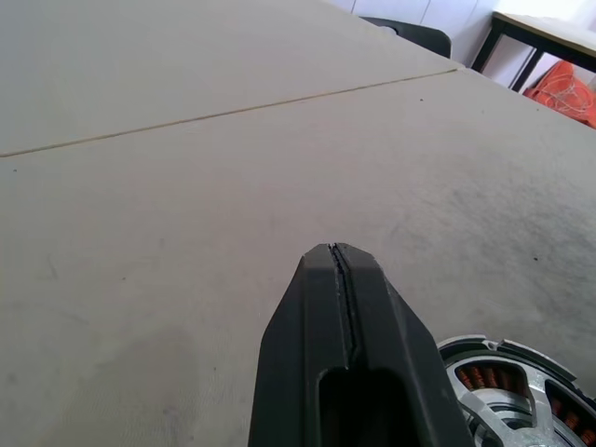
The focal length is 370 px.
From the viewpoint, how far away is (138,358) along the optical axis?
121 millimetres

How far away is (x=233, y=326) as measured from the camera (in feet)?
0.455

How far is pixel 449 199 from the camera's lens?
254 millimetres

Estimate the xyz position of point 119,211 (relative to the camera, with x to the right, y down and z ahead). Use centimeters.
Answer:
(-8.1, -0.6, 16.5)

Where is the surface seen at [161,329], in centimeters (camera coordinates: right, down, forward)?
(-4.8, 3.7, 13.0)

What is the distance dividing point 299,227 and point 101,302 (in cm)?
9.6

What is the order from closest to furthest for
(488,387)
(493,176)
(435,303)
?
(488,387)
(435,303)
(493,176)

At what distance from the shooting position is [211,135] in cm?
23.0

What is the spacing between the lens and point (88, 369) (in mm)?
114

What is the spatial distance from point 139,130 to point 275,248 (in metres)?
0.114

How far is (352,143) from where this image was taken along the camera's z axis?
10.74 inches

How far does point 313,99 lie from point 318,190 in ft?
0.419

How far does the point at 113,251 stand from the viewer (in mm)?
148

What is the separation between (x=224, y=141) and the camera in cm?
23.0

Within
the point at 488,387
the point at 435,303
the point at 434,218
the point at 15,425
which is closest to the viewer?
the point at 15,425

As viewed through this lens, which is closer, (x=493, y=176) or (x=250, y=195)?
(x=250, y=195)

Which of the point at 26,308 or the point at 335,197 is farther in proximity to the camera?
the point at 335,197

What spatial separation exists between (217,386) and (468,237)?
0.581 feet

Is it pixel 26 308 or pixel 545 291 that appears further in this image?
pixel 545 291

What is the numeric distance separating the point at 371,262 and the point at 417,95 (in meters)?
0.374

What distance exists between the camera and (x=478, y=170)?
300 mm

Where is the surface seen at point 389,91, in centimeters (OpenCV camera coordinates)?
(9.6, -13.9, 38.3)

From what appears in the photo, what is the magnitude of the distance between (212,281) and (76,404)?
6.1 cm
